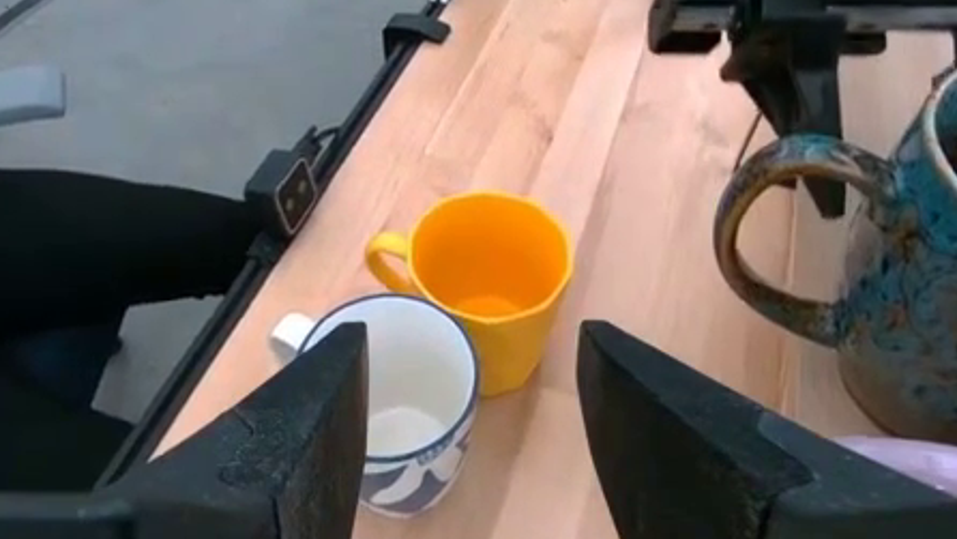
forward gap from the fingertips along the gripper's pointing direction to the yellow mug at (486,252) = 29.1 cm
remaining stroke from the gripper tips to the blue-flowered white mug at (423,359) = 18.8 cm
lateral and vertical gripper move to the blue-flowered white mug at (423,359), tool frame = 0.7 cm to the left and 11.6 cm down
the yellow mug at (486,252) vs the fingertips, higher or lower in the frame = higher
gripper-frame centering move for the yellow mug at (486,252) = 3.1 cm to the right and 10.5 cm down
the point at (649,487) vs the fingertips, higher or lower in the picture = lower
